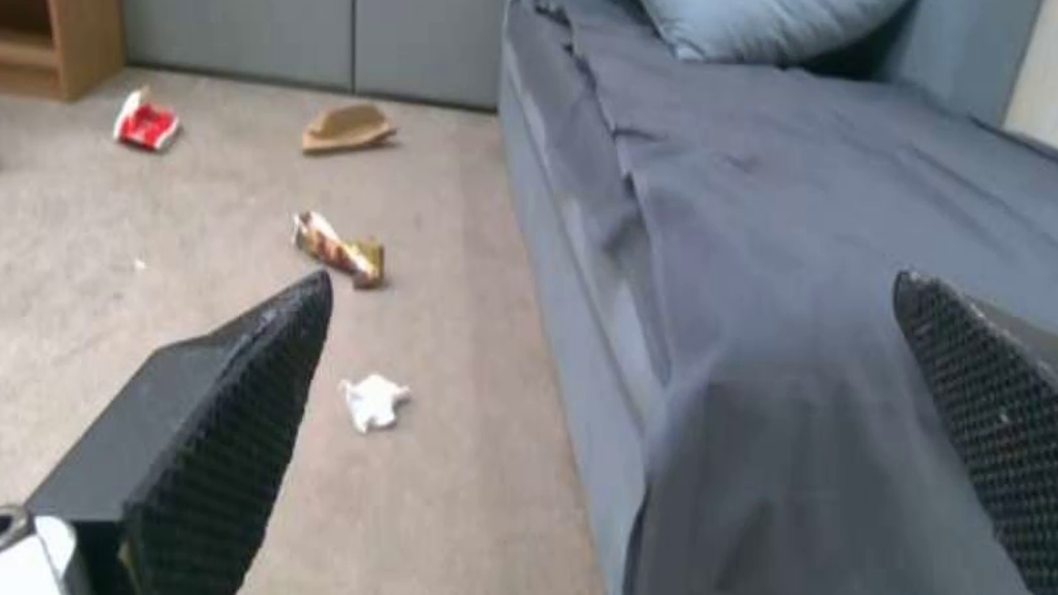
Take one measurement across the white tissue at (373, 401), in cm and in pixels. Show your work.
Real size: about 7.3 cm
Opposite edges: (349, 408), (408, 392)
Apparent size = sqrt((408 - 349)^2 + (408 - 392)^2) = 61 px
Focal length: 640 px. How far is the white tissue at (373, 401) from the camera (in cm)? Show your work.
Depth = focal length * real size / apparent size = 640 * 7.3 / 61 = 76.6 cm
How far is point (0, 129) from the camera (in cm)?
123.5
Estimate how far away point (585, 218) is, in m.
0.622
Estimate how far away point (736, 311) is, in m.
0.411
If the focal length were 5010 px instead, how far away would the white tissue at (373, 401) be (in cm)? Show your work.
Depth = focal length * real size / apparent size = 5010 * 7.3 / 61 = 599.6 cm
